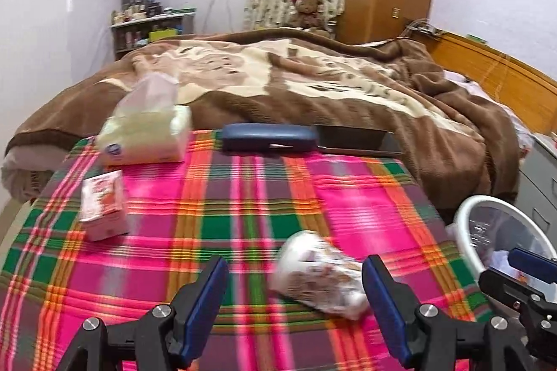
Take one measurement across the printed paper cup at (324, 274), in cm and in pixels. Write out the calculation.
True span ≈ 5.7 cm
Opposite edges: (311, 307), (336, 247)
Span in pixels = sqrt((336 - 311)^2 + (307 - 247)^2) = 65 px
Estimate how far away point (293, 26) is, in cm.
216.5
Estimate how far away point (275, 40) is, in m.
1.349
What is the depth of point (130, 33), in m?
1.648
